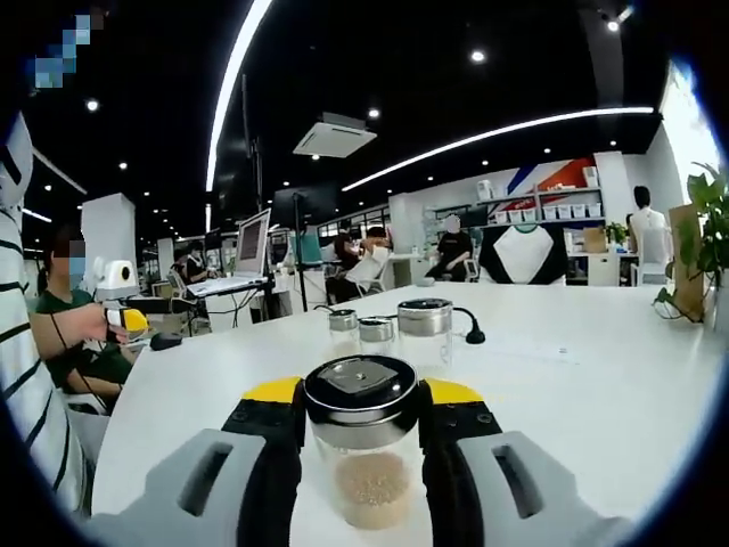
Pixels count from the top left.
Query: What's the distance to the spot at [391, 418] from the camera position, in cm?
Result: About 8.1 cm.
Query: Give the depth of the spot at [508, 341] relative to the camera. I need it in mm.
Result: 362 mm or so.
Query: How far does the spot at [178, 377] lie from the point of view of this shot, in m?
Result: Estimated at 0.299 m.
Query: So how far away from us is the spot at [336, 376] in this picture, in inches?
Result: Approximately 4.1 in.
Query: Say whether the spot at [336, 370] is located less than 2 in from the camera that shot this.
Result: Nope.
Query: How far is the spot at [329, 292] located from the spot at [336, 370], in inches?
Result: They're about 96.5 in apart.
